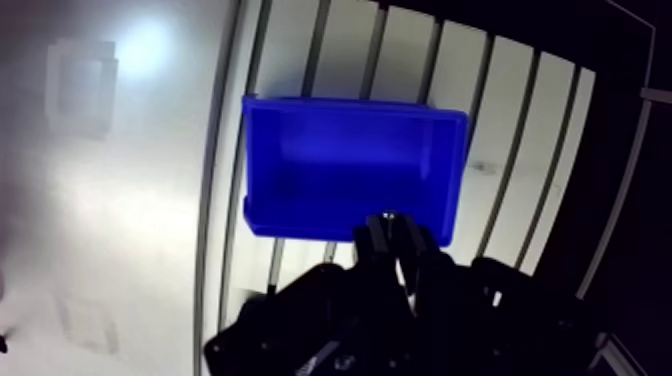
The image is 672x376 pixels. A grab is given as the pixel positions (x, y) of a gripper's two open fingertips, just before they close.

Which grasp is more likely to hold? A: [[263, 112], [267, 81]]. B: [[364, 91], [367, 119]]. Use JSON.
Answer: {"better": "B", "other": "off_balance"}

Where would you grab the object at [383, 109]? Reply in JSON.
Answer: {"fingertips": [[354, 123], [356, 86]]}

